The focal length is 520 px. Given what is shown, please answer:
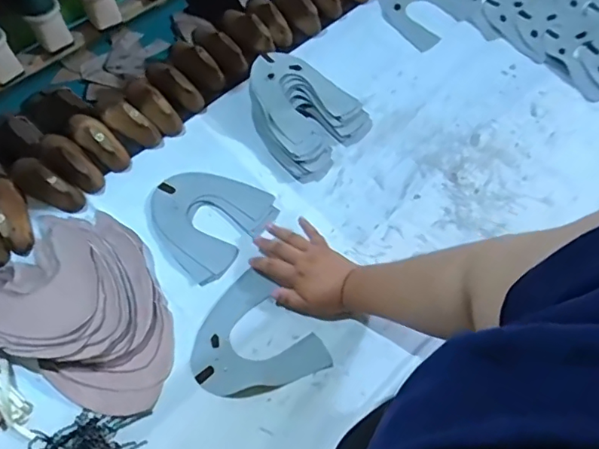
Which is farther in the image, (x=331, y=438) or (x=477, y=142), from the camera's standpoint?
(x=477, y=142)

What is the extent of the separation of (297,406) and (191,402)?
13.7 centimetres

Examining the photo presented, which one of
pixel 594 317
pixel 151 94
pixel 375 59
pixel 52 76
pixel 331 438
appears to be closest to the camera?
pixel 594 317

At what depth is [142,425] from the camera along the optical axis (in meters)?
0.646

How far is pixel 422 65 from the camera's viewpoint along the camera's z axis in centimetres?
93.7

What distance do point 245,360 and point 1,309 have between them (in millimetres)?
329

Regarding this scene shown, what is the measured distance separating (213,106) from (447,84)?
0.406 m

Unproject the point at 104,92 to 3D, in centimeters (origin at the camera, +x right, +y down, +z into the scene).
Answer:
(-40.2, -27.2, 106.1)

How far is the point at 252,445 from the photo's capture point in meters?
0.643

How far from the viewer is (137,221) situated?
773 mm

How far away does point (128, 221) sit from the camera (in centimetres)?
77.2

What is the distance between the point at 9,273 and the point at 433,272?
59.8 centimetres

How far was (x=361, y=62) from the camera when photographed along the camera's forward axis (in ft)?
3.023

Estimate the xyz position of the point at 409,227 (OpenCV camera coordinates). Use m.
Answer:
(0.167, 0.004, 0.790)

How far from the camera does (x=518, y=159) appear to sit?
33.72 inches

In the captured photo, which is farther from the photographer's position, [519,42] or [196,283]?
[519,42]

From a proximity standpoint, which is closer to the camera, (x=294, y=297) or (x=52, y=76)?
(x=294, y=297)

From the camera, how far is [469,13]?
3.356 feet

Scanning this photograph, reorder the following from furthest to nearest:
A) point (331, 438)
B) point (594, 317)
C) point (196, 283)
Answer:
point (196, 283) → point (331, 438) → point (594, 317)

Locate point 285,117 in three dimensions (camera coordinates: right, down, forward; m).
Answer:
(-0.023, -0.171, 0.828)

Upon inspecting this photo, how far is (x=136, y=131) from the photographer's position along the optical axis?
2.704 feet

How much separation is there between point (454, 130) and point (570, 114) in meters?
0.214

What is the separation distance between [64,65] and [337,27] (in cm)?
59.5
